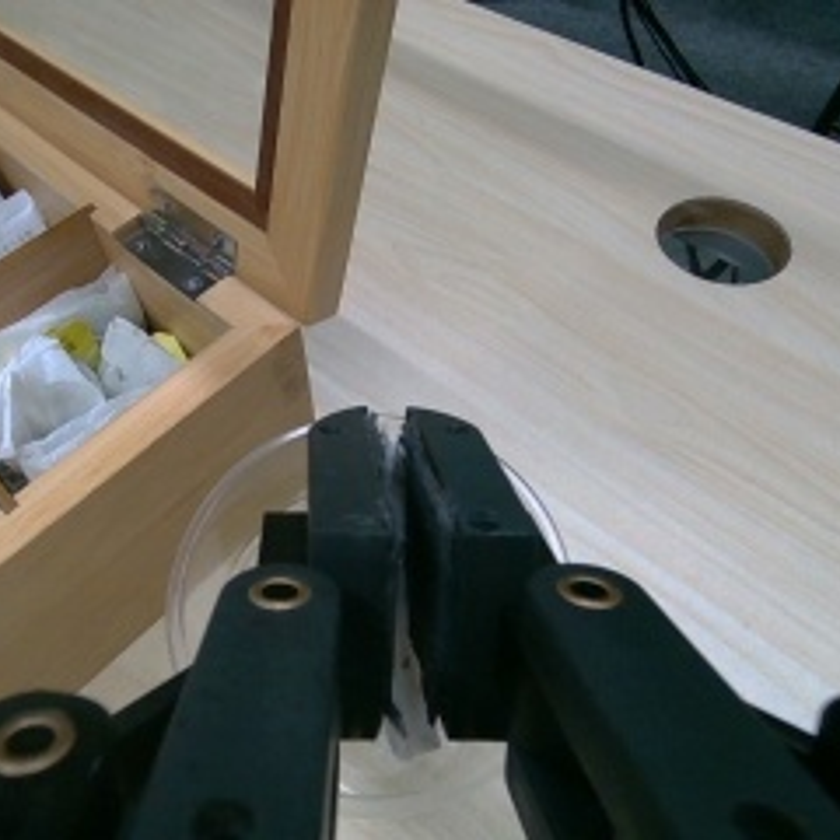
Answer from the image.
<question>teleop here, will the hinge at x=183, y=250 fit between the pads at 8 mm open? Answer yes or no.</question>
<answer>No.</answer>
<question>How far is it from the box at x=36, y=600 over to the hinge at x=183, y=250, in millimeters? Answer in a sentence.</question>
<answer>That's roughly 101 mm.</answer>
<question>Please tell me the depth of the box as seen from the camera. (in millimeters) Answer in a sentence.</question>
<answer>The box sits about 180 mm away.</answer>
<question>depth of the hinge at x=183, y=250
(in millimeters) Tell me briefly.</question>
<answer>Approximately 213 mm.</answer>
